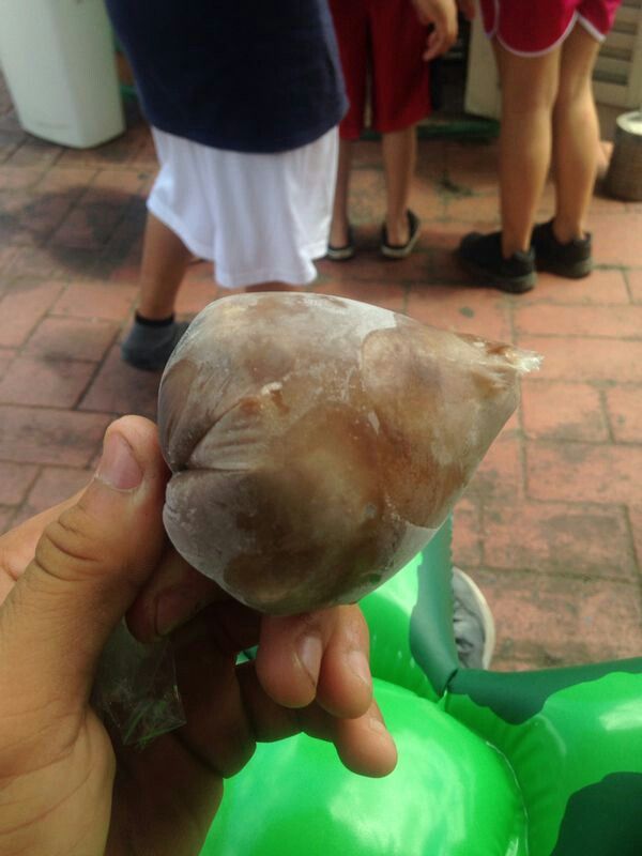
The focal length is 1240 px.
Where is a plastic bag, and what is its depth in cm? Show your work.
Position in the image: (322, 441)
Opposite edges: (165, 515), (534, 354)
Size in the image = sqrt((534 - 165)^2 + (515 - 354)^2) = 403 px
True size: about 9.5 cm
Distance from the camera = focal length * true size / size in the image = 1240 * 9.5 / 403 = 29.2 cm
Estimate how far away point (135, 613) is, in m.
0.329
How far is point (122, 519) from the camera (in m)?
0.314
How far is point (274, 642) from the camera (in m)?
0.317
